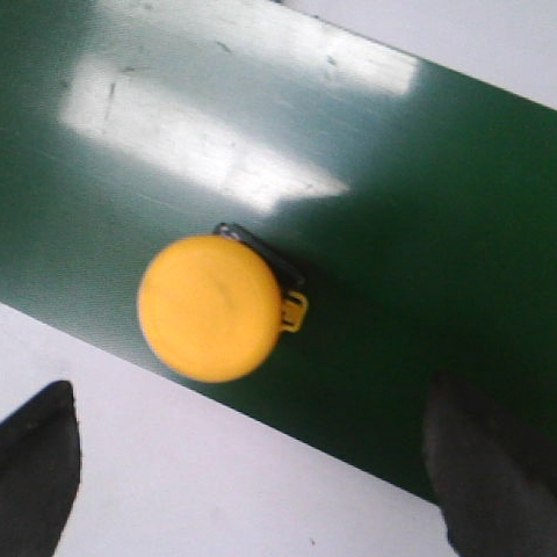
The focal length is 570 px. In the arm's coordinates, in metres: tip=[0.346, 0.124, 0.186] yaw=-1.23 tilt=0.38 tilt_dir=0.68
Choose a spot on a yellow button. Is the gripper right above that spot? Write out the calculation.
Yellow button: at (210, 295)
Where the gripper would land: (291, 346)
Offset right in the picture: about -0.018 m
Offset up in the picture: about 0.024 m
Picture right, in the arm's axes = (cos(yaw), sin(yaw)) = (cos(-1.23), sin(-1.23)) = (0.334, -0.942)
Picture up, in the arm's axes = (-sin(yaw), cos(yaw)) = (0.942, 0.334)
Move = offset right * picture right + offset up * picture up = -0.018 * (0.334, -0.942) + 0.024 * (0.942, 0.334) = (0.017, 0.025) m
Target = tip + move = (0.346, 0.124) + (0.017, 0.025) = (0.363, 0.149) m
Distance to move = sqrt(0.017^2 + 0.025^2) = 0.030 m
Lined up (within 0.02 m)? 0.030 >= 0.02, so no
